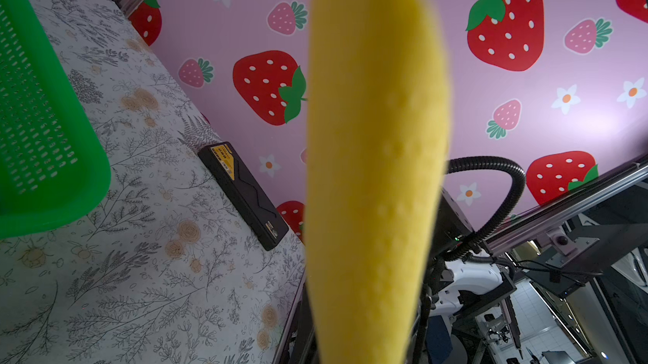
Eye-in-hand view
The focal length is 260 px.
Is the black box located at (242,193)'s width under 4cm? Answer: No
Could you tell me how long the black box located at (242,193) is in the real world? Round it. Answer: Lengthwise, the black box located at (242,193) comes in at around 25cm.
How much distance separates the camera from the black box located at (242,193)? Round it. Answer: From where the picture was taken, the black box located at (242,193) is about 55cm away.
